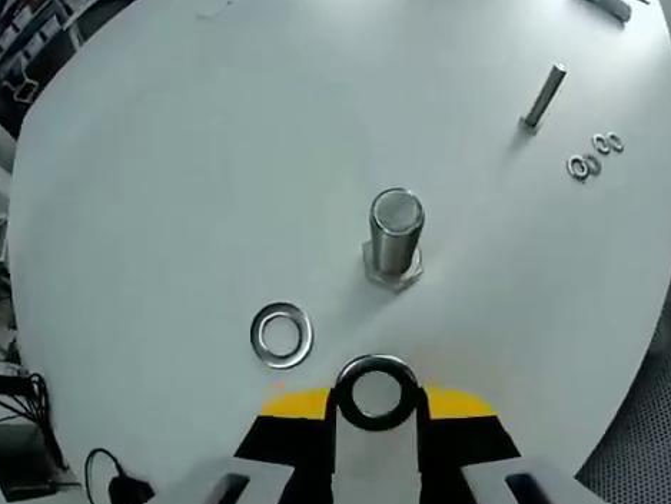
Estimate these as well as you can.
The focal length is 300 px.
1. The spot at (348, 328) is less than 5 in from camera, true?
No
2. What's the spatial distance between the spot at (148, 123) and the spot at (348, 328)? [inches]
About 10.6 in
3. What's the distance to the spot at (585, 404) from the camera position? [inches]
About 4.7 in
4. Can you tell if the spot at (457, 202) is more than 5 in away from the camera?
Yes
